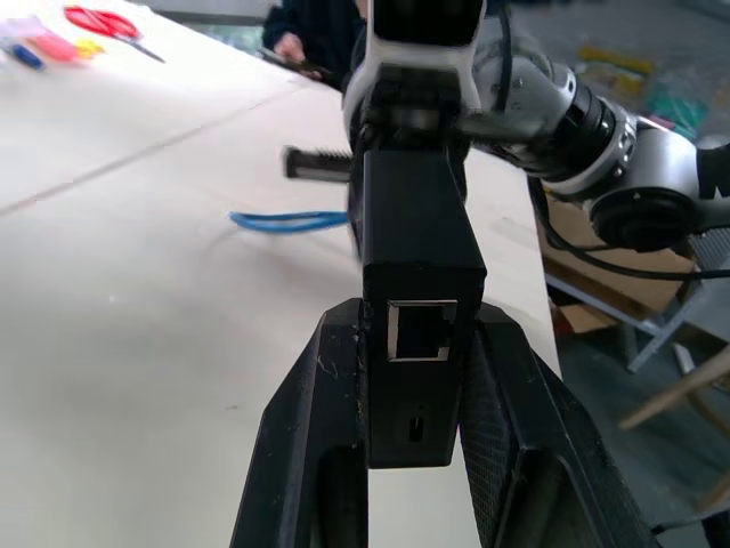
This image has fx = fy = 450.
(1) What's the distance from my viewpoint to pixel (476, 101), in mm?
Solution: Pixel (476, 101) is at a depth of 194 mm.
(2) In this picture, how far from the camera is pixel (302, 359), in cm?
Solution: From the viewpoint of this photo, pixel (302, 359) is 8 cm away.
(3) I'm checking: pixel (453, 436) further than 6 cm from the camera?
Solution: yes
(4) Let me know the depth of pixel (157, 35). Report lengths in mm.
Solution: The range from the camera to pixel (157, 35) is 612 mm.
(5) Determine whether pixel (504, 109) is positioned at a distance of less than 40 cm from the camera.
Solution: yes
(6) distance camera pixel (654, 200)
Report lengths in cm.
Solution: The z-distance from the camera to pixel (654, 200) is 28 cm.
